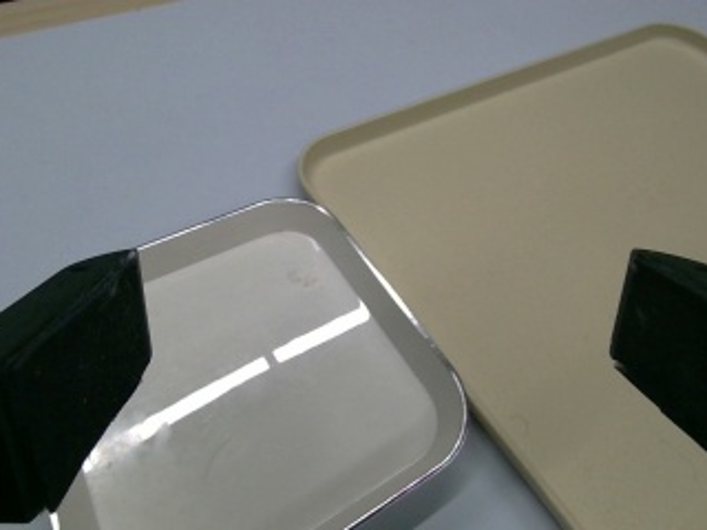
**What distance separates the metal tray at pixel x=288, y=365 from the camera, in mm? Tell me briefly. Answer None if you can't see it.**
209mm from the camera.

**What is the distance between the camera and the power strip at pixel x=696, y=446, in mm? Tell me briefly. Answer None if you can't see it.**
None

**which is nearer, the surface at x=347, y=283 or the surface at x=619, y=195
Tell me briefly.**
The surface at x=347, y=283, I think.

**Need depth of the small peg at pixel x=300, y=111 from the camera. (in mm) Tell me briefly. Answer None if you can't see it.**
None

